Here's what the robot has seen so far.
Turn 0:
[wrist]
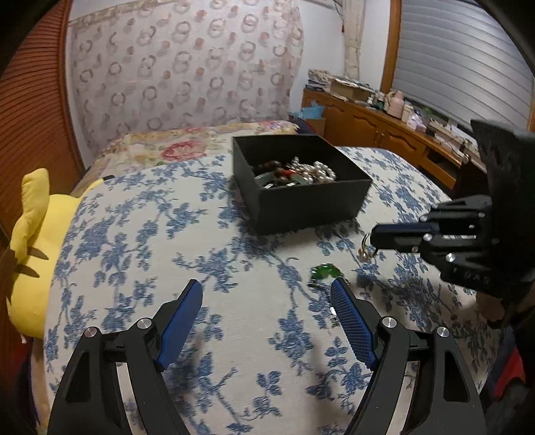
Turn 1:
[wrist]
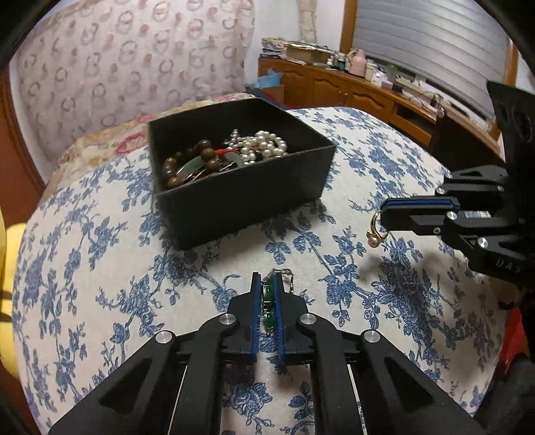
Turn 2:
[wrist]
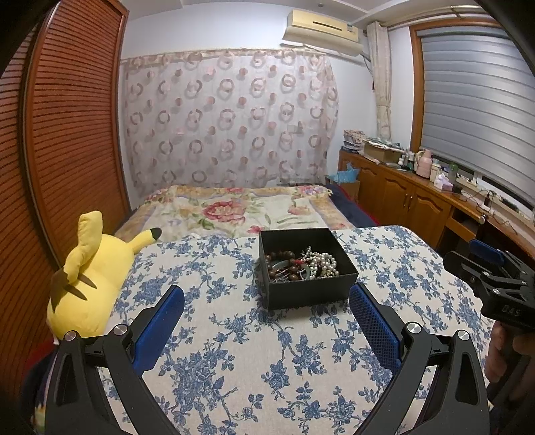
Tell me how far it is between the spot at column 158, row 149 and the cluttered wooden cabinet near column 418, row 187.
My estimate is 2.365 m.

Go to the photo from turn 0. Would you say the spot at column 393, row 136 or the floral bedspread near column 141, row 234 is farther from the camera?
It's the spot at column 393, row 136.

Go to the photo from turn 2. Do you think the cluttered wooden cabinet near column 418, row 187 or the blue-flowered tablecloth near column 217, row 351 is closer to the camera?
The blue-flowered tablecloth, by the look of it.

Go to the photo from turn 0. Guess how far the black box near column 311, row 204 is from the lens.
It's roughly 0.192 m from the lens.

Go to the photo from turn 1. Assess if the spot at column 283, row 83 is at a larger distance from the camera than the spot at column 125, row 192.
yep

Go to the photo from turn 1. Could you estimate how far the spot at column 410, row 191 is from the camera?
0.207 m.

